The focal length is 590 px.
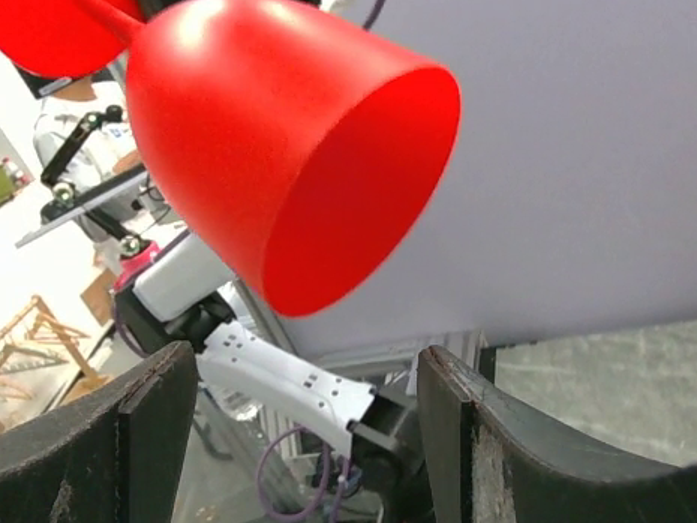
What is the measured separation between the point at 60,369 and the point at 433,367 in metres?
3.139

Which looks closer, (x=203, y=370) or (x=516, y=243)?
(x=203, y=370)

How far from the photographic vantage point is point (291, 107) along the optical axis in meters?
0.141

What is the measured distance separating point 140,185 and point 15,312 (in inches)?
87.79

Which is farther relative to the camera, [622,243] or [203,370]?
[622,243]

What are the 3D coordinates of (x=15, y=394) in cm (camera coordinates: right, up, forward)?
(-152.0, -60.8, 260.4)

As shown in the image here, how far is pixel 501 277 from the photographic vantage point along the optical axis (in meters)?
0.796

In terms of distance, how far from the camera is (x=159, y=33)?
172 millimetres

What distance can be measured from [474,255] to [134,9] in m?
0.608

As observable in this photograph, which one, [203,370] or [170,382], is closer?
[170,382]

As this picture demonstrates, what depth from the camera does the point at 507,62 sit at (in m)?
0.646

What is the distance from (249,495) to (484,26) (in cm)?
112.7

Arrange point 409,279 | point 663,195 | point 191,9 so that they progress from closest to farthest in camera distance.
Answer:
point 191,9 < point 663,195 < point 409,279

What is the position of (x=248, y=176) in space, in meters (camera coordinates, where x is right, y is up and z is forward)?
(-0.025, 0.021, 0.144)

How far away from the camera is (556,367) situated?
740mm

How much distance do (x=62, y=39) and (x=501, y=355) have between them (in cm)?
68.3

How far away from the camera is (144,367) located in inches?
4.83

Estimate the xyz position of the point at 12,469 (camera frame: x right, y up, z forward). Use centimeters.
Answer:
(-4.1, -2.5, 6.9)

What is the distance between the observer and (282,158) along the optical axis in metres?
0.138

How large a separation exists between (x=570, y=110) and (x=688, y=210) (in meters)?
0.185

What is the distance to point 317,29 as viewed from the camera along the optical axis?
0.517ft

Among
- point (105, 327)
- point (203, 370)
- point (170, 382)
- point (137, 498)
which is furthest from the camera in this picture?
point (105, 327)

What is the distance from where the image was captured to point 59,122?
1.475 meters
